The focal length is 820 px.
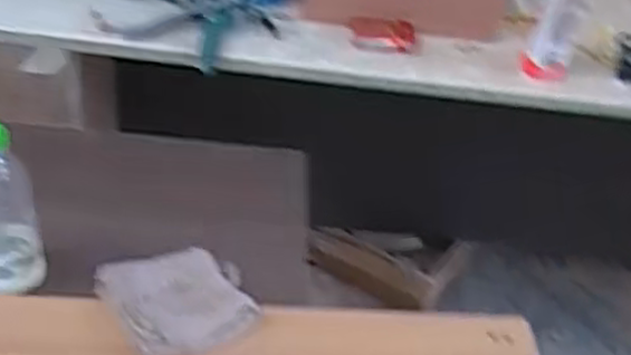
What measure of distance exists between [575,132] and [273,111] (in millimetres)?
606

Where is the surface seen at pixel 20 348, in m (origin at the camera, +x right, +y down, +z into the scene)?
(-0.301, 0.176, 0.853)

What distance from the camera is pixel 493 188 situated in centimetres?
160.7

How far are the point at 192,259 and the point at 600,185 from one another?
3.109 ft

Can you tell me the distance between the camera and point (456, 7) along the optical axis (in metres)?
1.232

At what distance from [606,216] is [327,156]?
67.8cm

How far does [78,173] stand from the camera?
1.229 meters

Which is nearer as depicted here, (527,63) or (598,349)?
(527,63)

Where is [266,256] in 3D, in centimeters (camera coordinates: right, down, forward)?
(-7.9, 13.0, 135.2)

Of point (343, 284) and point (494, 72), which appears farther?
point (343, 284)

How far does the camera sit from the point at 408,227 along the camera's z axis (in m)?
1.719

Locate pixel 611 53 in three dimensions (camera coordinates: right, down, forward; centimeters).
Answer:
(45.3, -19.0, 124.9)

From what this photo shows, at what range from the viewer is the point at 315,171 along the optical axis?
1431 mm

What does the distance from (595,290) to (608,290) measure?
2.7 cm

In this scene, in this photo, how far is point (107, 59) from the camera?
1.134 metres

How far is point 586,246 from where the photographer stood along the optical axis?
69.45 inches

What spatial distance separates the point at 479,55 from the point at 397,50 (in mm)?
120

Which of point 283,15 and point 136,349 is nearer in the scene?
point 136,349

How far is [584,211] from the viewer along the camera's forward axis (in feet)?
5.524

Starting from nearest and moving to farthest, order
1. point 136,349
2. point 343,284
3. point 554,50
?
1. point 136,349
2. point 554,50
3. point 343,284

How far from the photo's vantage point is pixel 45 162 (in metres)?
1.224

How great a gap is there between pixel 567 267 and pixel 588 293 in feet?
0.294

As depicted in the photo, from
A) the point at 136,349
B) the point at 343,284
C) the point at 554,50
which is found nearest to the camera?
the point at 136,349
